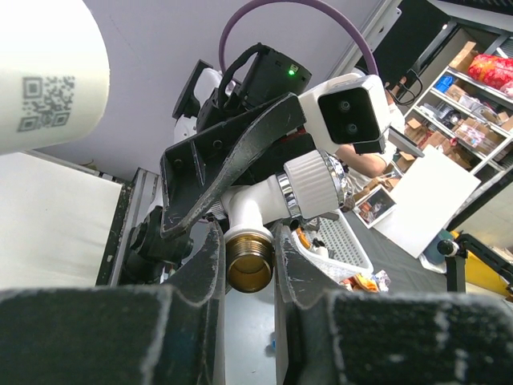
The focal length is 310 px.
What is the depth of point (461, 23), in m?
4.02
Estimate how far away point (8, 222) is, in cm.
50.7
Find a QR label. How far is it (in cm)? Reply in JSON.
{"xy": [46, 95], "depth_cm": 6.0}
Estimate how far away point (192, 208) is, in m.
0.16
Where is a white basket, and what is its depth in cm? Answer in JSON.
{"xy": [353, 266], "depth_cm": 78.2}
